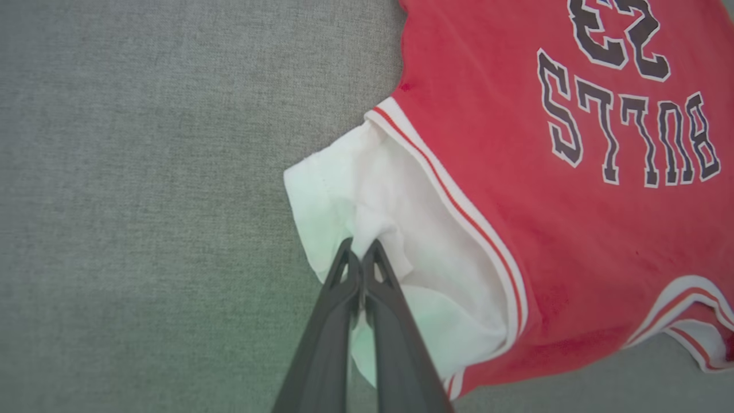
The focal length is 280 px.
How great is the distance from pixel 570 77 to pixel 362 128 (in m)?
0.138

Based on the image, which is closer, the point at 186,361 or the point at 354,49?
the point at 186,361

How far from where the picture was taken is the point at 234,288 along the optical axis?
120 mm

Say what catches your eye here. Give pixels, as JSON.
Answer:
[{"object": "white sleeve", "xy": [372, 195]}]

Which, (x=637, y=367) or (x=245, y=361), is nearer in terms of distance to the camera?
(x=245, y=361)

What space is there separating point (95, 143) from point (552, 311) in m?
0.219

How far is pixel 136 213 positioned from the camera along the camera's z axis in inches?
4.67

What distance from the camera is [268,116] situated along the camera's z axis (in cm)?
13.1

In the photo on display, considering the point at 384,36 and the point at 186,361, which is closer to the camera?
the point at 186,361

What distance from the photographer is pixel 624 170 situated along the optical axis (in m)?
0.158

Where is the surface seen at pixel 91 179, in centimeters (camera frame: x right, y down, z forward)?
(-12.2, -0.8, 11.9)

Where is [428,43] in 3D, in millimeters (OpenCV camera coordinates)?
(31, -78, 140)

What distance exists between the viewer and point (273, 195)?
4.97 inches

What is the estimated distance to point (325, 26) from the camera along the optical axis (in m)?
0.146

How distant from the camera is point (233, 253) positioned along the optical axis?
121 millimetres

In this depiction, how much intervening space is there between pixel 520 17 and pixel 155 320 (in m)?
0.247

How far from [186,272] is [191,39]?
113 mm

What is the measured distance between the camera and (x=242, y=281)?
0.121m
